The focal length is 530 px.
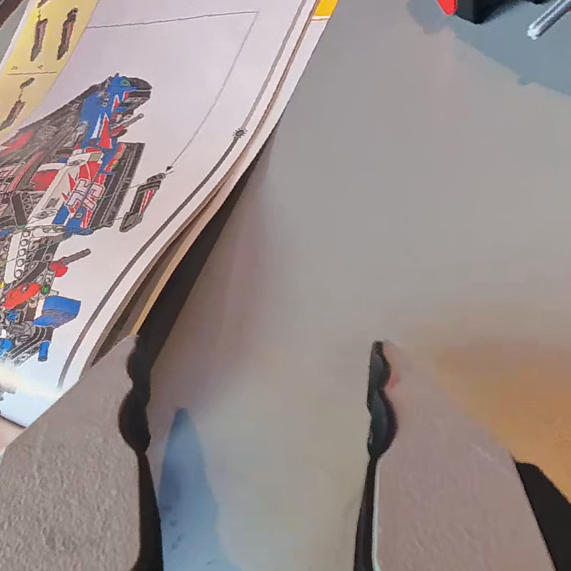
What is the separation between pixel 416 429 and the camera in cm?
9.6

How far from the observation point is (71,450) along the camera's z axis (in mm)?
87

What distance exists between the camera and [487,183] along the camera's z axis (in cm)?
18.9

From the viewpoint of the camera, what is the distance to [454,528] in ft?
0.244

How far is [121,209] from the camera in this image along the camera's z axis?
21.1 centimetres

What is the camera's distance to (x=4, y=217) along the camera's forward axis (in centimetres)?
22.0

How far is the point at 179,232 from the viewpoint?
19.7cm

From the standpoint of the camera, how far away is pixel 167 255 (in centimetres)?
19.7
